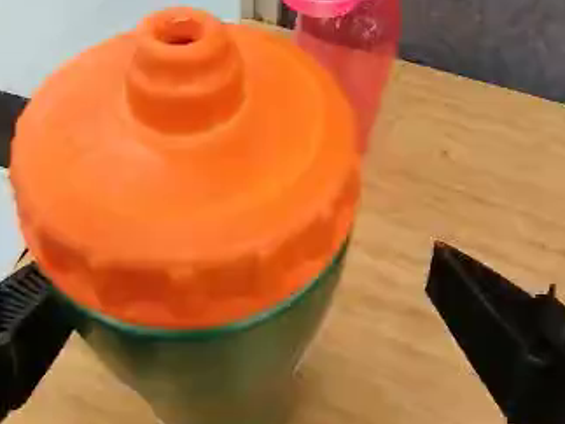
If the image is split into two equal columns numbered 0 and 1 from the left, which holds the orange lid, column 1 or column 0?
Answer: Column 0.
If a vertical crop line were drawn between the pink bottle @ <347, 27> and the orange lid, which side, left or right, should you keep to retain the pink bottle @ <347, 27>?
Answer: Right.
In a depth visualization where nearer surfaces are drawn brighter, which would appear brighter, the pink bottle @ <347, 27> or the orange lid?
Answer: The orange lid.
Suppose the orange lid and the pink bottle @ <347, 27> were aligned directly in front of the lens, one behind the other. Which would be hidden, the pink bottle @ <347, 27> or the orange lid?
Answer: The pink bottle.
